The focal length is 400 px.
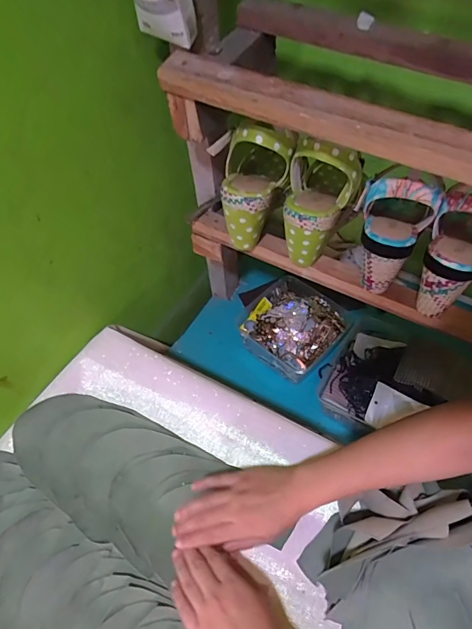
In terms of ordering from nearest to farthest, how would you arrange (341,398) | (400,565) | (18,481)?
(400,565) < (18,481) < (341,398)

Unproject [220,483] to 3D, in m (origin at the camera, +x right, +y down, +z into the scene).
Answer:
(-0.017, 0.193, 0.435)

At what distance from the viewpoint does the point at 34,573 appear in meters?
0.419

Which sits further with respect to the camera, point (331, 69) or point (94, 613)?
point (331, 69)

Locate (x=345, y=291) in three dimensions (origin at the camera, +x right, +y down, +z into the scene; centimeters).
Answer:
(14.5, -2.6, 52.6)

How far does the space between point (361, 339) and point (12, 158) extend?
0.556 m

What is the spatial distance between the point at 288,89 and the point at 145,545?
1.632 feet

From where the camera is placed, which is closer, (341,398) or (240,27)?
(240,27)

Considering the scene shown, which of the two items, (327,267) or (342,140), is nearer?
(342,140)

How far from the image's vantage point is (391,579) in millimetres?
379

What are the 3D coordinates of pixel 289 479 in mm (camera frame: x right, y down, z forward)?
(59, 181, 415)

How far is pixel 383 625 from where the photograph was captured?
37.1cm

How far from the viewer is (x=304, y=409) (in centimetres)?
66.8

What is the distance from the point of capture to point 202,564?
1.265 feet

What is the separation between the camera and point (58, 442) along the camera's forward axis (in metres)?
0.520

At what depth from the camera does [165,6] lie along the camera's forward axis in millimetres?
431

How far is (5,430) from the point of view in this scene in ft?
1.739

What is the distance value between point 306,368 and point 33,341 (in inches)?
15.65

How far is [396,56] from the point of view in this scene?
470mm

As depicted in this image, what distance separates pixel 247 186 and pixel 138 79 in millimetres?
194

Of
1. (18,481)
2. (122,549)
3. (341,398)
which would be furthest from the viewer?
(341,398)

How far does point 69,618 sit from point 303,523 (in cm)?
26.7

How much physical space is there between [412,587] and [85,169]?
59.5 centimetres
